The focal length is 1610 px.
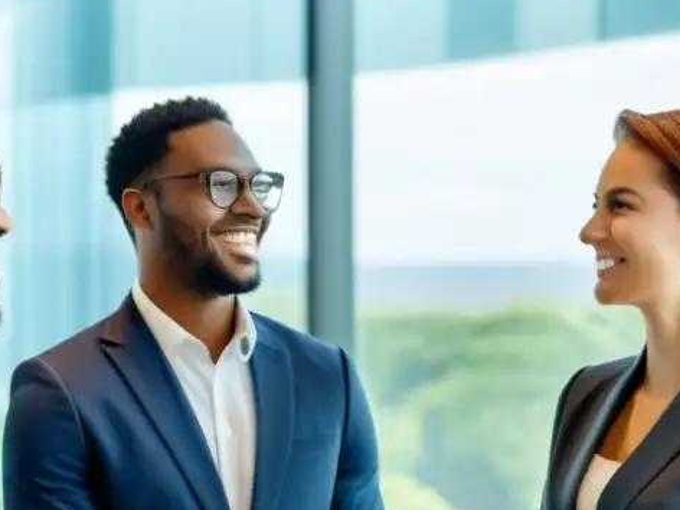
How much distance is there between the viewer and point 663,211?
2591mm

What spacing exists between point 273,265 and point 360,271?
29 cm

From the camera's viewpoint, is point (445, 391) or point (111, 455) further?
point (445, 391)

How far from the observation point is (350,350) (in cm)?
523

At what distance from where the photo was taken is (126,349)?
2763mm

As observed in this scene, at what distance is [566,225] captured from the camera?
15.9ft

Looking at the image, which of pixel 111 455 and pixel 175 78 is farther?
pixel 175 78

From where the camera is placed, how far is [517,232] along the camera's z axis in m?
4.92

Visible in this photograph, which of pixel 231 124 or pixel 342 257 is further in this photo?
pixel 342 257

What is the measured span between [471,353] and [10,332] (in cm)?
168

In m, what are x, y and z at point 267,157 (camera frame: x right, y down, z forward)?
(-0.24, -0.31, 5.23)

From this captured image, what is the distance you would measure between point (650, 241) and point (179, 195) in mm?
833

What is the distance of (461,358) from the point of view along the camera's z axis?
5061mm

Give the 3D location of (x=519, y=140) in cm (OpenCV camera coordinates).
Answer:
(55, -35, 492)

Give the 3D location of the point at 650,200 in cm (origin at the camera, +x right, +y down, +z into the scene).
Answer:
(50, -9, 260)

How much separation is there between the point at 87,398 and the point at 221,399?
0.78 ft

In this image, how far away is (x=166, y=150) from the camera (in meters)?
2.89

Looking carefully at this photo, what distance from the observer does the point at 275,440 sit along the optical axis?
2721mm

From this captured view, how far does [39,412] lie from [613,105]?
2.56m

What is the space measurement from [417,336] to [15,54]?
1765mm

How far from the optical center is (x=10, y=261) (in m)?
5.62
